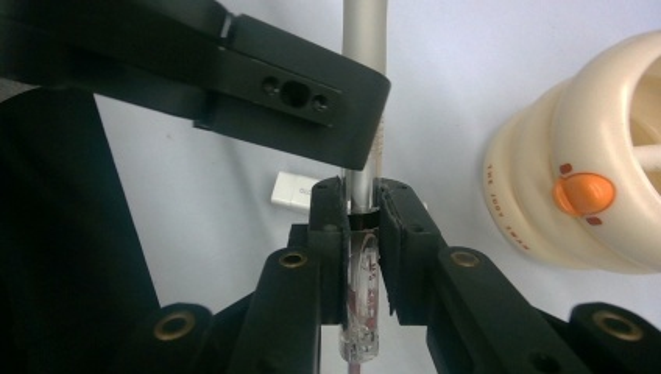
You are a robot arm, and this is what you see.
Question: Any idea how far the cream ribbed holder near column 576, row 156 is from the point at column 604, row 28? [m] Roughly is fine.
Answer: 0.18 m

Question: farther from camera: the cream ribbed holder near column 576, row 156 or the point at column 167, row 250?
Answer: the point at column 167, row 250

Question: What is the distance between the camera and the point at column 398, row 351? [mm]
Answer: 200 mm

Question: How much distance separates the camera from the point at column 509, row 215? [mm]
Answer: 188 mm

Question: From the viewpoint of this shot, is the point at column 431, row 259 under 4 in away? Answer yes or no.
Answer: yes

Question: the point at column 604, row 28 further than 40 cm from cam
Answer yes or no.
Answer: no

